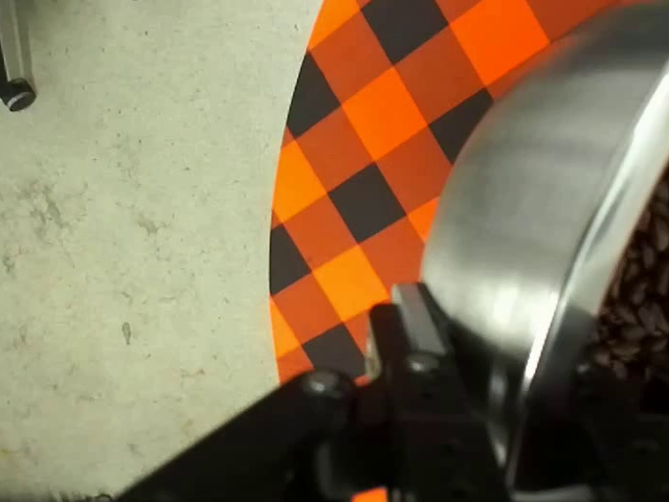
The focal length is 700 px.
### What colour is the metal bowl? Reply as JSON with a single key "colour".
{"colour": "silver"}

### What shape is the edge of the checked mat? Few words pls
Curved, like part of a circle

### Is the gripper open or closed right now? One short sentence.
It looks closed on the side of the metal bowl.

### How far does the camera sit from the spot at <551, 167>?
4.9 in

